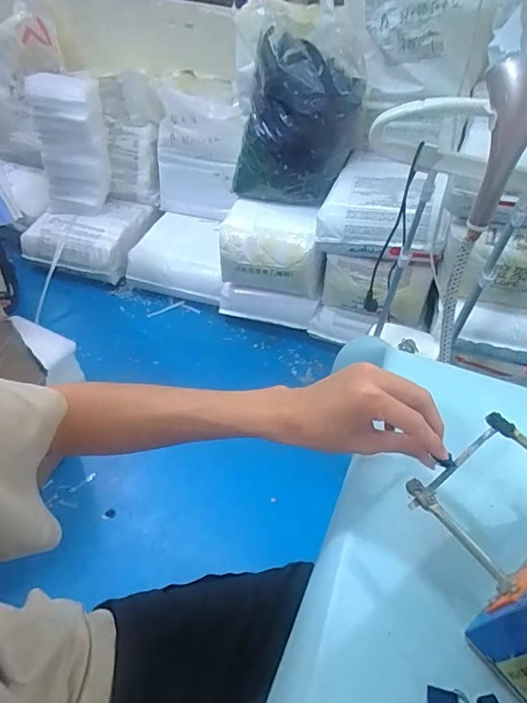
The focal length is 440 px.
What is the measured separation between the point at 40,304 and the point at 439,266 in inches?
55.90

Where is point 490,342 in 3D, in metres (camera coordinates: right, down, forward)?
(0.641, -0.025, 1.255)

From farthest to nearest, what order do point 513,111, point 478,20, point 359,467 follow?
point 478,20, point 513,111, point 359,467

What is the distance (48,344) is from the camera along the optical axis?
1388mm

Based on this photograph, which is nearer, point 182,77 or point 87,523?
point 87,523

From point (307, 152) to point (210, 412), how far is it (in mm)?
1070

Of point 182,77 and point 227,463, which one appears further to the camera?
point 182,77

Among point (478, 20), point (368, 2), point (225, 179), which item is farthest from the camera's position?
point (225, 179)

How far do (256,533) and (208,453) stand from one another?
0.251 meters

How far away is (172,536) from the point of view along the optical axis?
114.9 centimetres

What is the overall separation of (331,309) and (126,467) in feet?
2.686

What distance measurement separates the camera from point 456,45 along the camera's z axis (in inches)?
45.60

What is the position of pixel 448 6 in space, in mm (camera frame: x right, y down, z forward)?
(473, -884, 1133)

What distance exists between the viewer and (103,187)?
1.714 metres

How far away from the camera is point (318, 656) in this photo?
0.348 meters

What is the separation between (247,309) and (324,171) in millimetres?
565

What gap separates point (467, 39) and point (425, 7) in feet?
0.462

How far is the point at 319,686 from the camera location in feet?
1.094

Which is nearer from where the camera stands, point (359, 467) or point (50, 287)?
point (359, 467)

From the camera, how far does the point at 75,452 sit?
436 millimetres

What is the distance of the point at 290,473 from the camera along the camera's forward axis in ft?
4.000

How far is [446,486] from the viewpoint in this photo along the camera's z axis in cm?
44.1

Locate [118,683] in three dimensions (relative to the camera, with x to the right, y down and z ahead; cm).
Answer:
(-16.0, 36.5, 49.0)
